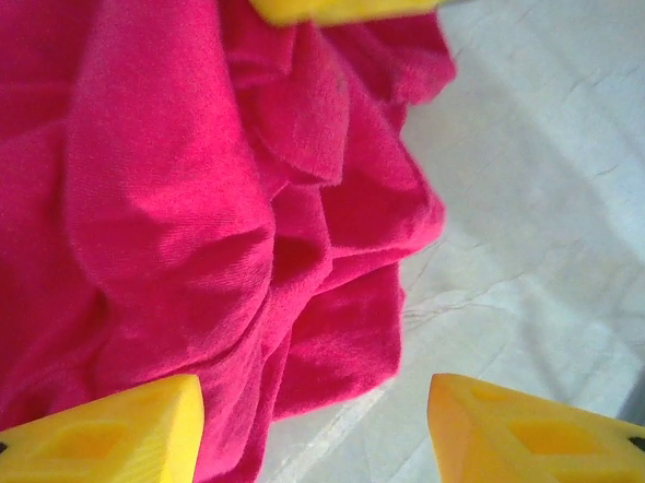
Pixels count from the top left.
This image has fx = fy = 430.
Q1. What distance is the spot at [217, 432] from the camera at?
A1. 4in

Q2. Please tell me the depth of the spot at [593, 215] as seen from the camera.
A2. 12in

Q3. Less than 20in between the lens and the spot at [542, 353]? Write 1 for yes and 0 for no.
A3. 1

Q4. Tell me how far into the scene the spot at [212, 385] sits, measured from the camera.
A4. 4in

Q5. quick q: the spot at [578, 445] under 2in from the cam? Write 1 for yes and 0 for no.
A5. 0

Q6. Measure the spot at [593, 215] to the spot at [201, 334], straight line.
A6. 12in

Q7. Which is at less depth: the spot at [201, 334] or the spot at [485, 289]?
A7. the spot at [201, 334]

